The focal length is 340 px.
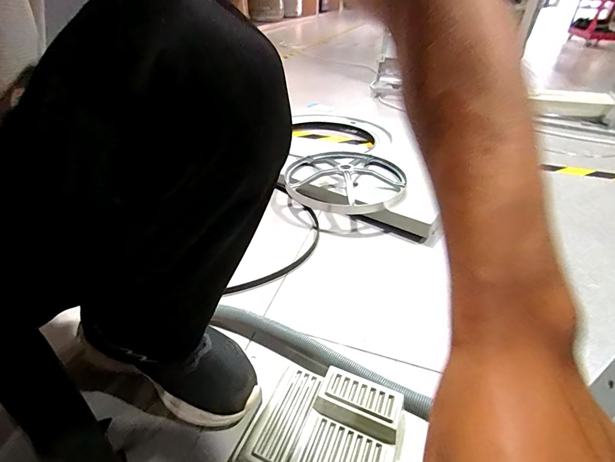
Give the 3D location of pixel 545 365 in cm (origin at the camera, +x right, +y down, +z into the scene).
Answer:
(9.3, 5.3, 13.6)

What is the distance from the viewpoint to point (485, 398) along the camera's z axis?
0.434ft

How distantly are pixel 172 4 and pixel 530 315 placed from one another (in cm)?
22.6

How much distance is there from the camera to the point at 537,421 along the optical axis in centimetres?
12.2

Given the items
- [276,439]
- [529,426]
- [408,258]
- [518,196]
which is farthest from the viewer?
[408,258]

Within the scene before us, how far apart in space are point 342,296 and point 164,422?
44.5 cm

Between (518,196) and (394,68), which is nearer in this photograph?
(518,196)

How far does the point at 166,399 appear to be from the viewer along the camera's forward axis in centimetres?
40.0

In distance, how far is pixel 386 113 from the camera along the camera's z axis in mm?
1435

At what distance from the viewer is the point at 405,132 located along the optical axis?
4.202 feet

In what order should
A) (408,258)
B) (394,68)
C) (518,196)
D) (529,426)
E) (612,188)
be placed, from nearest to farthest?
(529,426)
(518,196)
(408,258)
(612,188)
(394,68)

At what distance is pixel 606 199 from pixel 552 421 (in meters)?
1.04

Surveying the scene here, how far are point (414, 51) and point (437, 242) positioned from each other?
558 mm

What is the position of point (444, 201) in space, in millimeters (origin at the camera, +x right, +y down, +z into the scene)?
(73, -16, 187)

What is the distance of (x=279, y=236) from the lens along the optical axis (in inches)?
28.75

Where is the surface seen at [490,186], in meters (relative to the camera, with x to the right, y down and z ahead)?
(0.084, -0.020, 0.161)

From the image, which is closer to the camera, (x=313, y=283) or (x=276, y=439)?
(x=276, y=439)

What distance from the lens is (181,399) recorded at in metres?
0.39

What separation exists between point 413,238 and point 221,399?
47.0 centimetres

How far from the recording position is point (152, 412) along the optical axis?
16.32 inches

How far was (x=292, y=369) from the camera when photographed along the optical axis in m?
0.42

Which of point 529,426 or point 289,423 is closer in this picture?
point 529,426

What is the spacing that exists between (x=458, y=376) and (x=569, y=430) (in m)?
0.04
